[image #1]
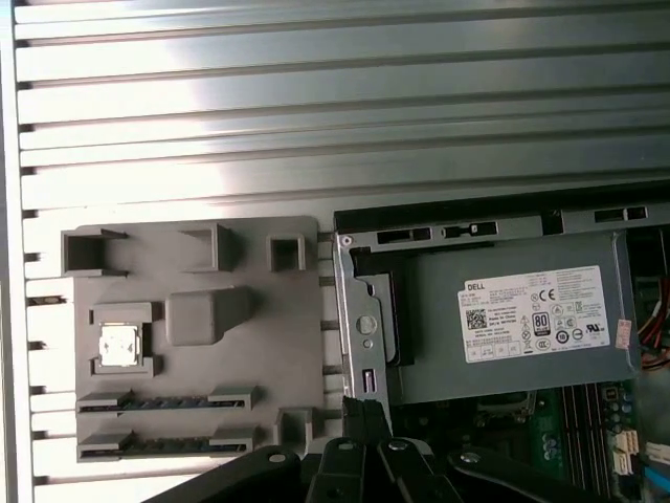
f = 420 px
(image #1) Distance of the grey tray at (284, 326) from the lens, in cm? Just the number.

36.8

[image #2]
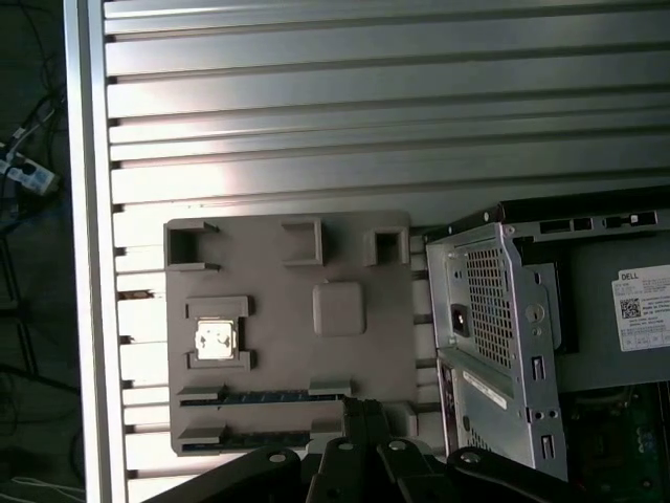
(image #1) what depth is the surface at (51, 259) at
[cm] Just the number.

37.5

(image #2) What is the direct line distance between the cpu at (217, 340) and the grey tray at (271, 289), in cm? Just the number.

6.3

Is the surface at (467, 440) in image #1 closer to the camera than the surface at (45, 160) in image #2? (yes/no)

Yes

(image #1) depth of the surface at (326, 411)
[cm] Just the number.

36.9

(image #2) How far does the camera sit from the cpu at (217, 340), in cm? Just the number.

35.3

